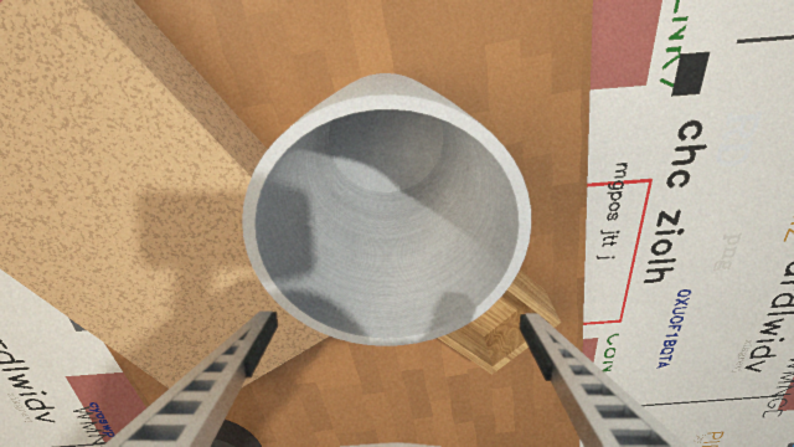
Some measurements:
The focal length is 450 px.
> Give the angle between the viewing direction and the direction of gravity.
about 29°
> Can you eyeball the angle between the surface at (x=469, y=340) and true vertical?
about 0°
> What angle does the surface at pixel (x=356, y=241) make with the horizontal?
about 82°
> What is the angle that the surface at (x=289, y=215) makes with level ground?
about 83°
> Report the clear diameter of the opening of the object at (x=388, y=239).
about 0.09 m
